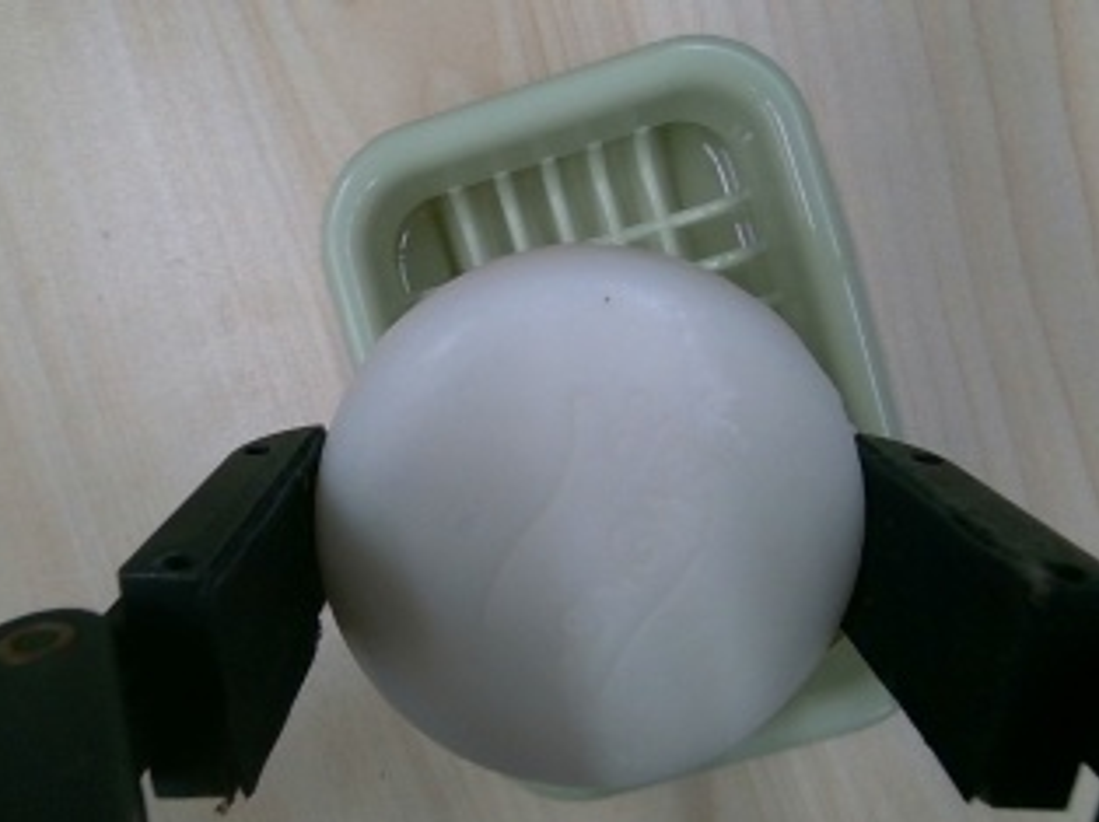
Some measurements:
How broad is the white soap, in mm? No need to be exact. Reply in plain English.
Around 60 mm across.

I need the actual distance from the white soap located at (593, 498) to the green soap dish located at (649, 152), not the on-screen one. Measure in mm. No need to be exact. Reply in plain English.
They're about 82 mm apart.

Depth of the green soap dish from the viewer, in mm? No need to be exact. Reply in plain English.
The green soap dish sits about 135 mm away.

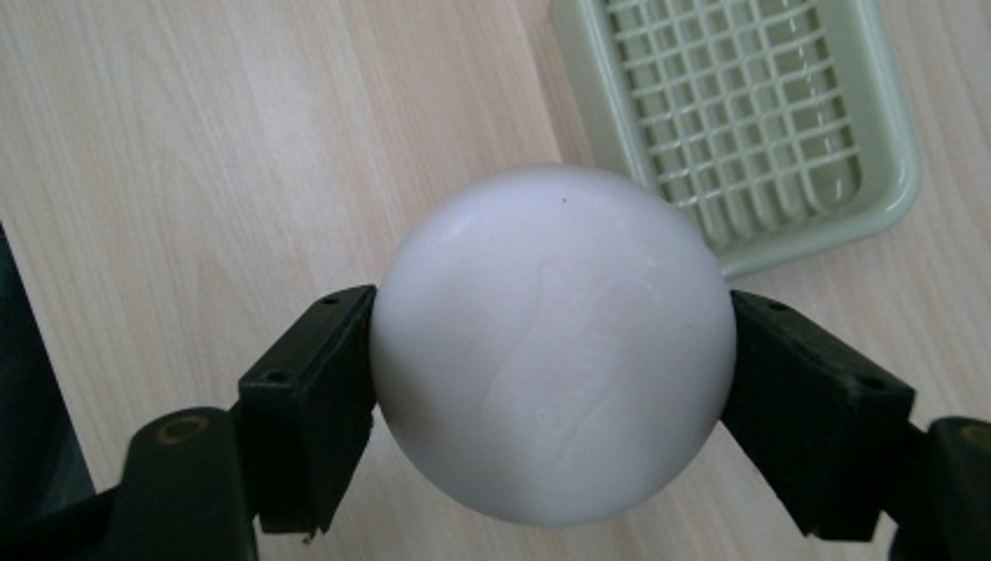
How broad is the white ball, in mm? No need to be exact. Reply in plain English.
Around 60 mm across.

I need the actual distance from the pale green slatted tray located at (742, 104) to the white ball located at (555, 328), not the on-screen one. Measure in mm. No need to be exact. Reply in plain English.
They're about 134 mm apart.

Depth of the white ball from the viewer, in mm? No need to be exact. Reply in plain English.
The white ball sits about 77 mm away.

